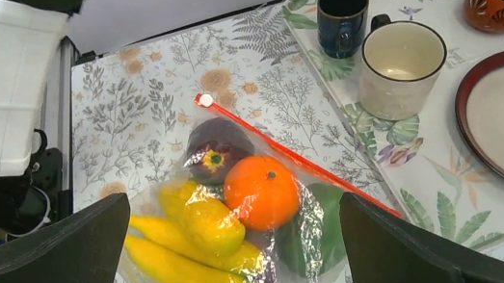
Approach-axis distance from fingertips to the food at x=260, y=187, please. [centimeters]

11.9 cm

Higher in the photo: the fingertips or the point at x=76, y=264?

the fingertips

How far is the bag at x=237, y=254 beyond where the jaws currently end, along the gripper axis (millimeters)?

66 mm

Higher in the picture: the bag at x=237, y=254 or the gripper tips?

the gripper tips

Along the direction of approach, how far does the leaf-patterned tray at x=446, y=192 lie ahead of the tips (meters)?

0.158 m

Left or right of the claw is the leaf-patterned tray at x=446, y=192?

right

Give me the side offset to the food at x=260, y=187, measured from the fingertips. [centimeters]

2.3 cm right

